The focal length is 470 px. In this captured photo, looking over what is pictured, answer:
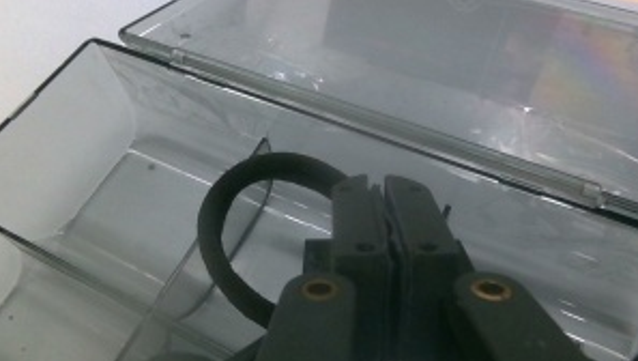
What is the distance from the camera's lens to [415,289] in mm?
75

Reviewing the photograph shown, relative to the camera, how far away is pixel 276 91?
0.445 feet

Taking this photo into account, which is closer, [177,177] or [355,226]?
[355,226]

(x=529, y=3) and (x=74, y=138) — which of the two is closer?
(x=74, y=138)

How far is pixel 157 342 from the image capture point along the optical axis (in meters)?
0.139

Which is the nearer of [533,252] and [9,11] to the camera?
[533,252]

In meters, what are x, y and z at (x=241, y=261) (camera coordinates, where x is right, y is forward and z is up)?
(-0.024, 0.149, -0.026)

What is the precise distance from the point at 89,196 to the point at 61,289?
1.32 inches

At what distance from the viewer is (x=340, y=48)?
0.195 metres

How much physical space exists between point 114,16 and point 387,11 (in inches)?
4.97

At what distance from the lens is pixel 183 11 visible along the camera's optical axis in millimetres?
217

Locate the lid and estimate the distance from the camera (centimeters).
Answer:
[480, 59], 18.7 centimeters

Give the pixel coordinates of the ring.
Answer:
[230, 220]

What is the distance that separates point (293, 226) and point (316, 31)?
93 mm

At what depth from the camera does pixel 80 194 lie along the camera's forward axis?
16.6cm

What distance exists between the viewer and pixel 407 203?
3.58 inches

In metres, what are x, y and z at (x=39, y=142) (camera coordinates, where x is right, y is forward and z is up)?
(-0.084, 0.143, 0.011)

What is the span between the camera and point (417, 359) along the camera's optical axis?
7.8 centimetres
